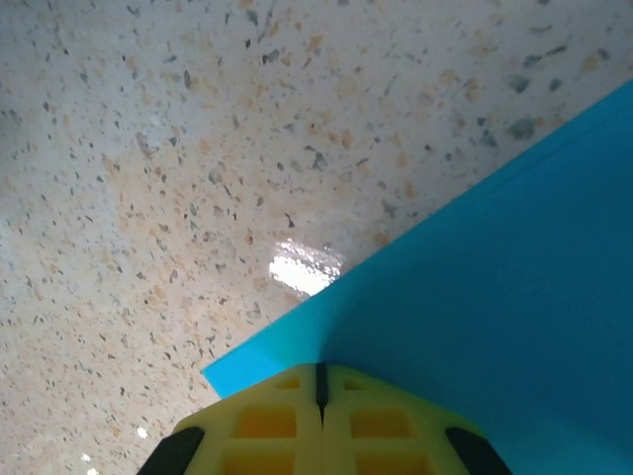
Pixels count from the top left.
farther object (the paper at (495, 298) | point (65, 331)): Point (65, 331).
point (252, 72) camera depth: 7.9 centimeters.
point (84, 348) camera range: 14.2 centimeters.
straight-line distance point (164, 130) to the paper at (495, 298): 8.2 centimeters.
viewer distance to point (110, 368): 13.8 centimeters.
